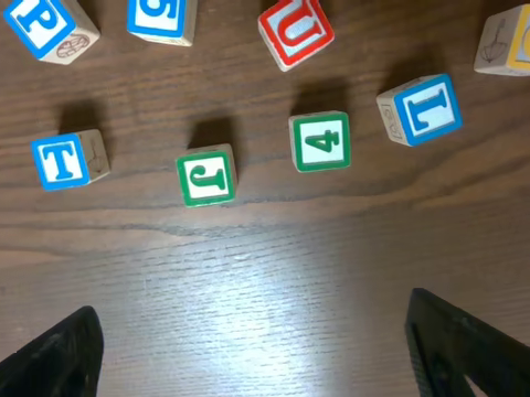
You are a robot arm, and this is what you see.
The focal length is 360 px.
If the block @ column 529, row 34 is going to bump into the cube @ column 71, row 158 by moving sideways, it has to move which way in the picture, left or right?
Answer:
Left.
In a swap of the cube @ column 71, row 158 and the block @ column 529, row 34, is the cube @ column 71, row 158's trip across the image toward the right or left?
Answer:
Right.
